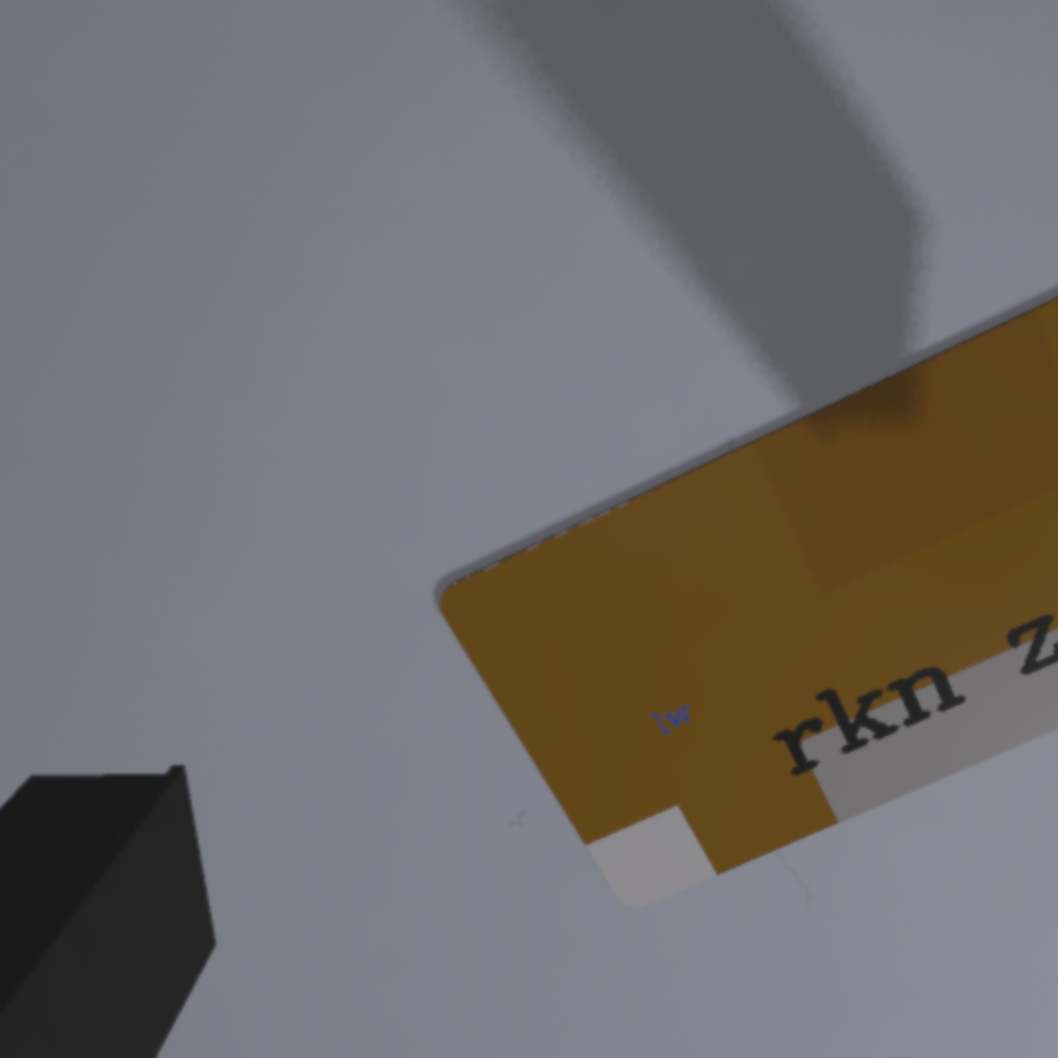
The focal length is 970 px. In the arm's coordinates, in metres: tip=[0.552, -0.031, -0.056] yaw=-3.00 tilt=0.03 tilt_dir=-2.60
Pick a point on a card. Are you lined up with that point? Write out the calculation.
Card: at (845, 605)
Where the gripper would land: (697, 672)
Offset right in the picture ~ 0.018 m
Offset up in the picture ~ 0.008 m
Picture right, in the arm's axes = (cos(yaw), sin(yaw)) = (cos(-3.00), sin(-3.00)) = (-0.990, -0.141)
Picture up, in the arm's axes = (-sin(yaw), cos(yaw)) = (0.141, -0.990)
Move = offset right * picture right + offset up * picture up = 0.018 * (-0.990, -0.141) + 0.008 * (0.141, -0.990) = (-0.017, -0.010) m
Target = tip + move = (0.552, -0.031) + (-0.017, -0.010) = (0.535, -0.041) m
Length of the move = sqrt((-0.017)**2 + (-0.010)**2) = 0.01972 m
Lined up (within 0.02 m)? 0.01972 < 0.02, so yes
